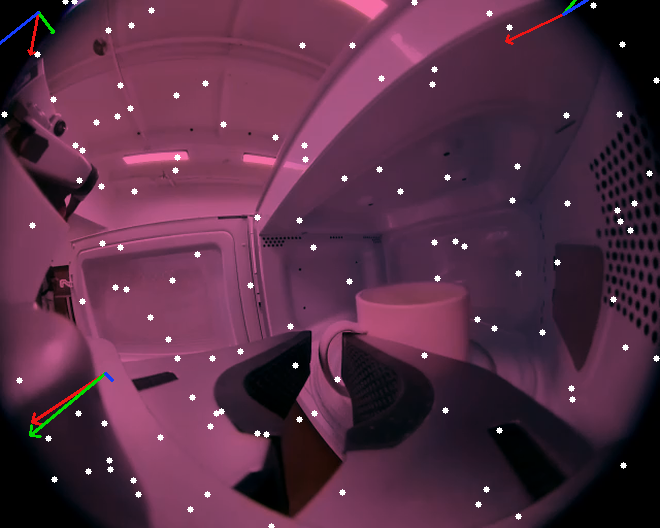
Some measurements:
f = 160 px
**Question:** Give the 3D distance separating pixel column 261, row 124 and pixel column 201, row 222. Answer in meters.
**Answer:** 3.19

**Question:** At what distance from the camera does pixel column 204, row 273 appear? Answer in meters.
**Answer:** 0.17

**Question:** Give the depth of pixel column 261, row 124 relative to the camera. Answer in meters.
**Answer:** 2.09

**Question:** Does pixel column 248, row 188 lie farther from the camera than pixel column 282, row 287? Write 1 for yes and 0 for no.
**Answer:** 1

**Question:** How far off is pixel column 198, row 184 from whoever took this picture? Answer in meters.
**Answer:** 2.84

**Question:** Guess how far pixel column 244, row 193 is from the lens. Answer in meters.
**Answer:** 3.44

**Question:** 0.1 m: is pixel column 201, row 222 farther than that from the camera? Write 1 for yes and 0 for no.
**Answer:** 1

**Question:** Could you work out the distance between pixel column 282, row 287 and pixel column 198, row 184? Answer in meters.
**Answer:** 4.40

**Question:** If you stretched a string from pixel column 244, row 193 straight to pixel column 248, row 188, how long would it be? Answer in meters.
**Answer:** 0.16

